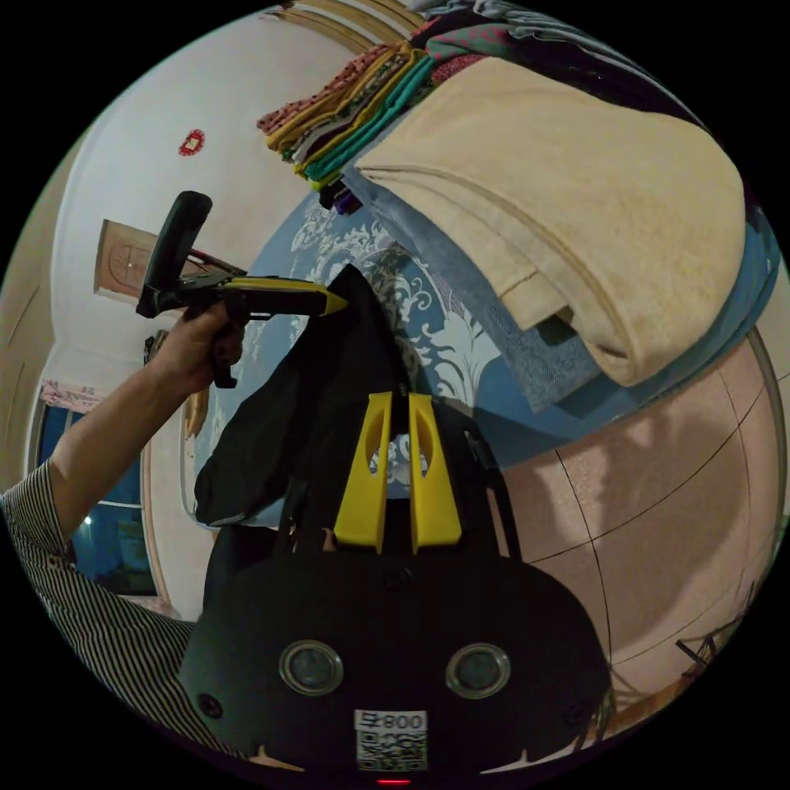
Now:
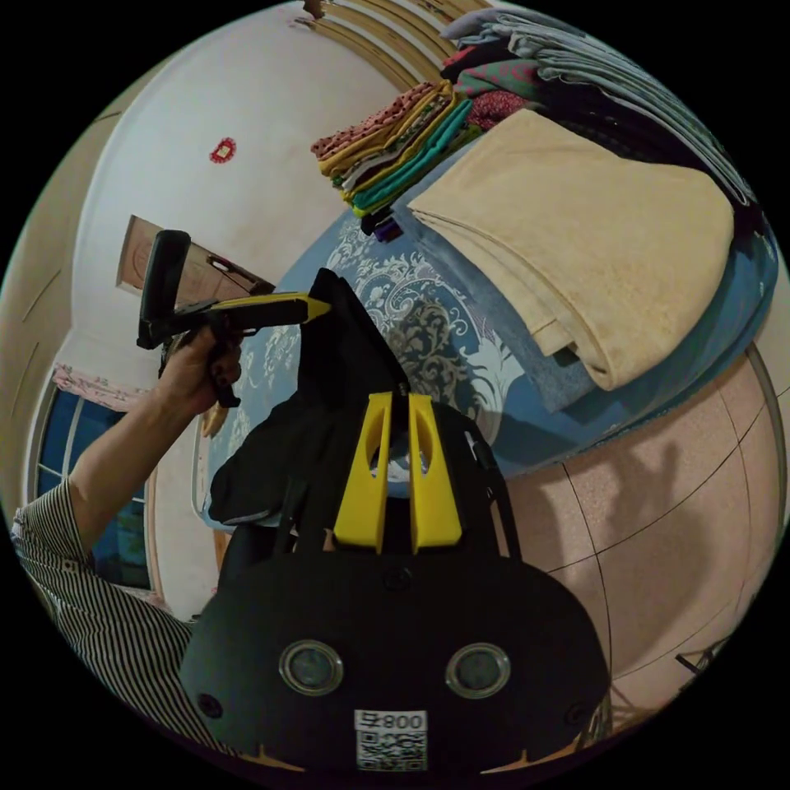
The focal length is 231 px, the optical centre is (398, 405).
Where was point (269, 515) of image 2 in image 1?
[248, 515]
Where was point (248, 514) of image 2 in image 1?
[231, 515]
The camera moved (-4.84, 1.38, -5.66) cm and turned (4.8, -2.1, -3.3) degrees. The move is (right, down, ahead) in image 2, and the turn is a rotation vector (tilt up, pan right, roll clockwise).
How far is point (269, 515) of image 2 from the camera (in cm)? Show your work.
Same point in image 1: (248, 515)
Lens distortion: too large to triangulate
Depth by eye ≈ 53.1 cm
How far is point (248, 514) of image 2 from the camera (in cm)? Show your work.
Same point in image 1: (231, 515)
Lens distortion: too large to triangulate
Depth by eye ≈ 56.9 cm
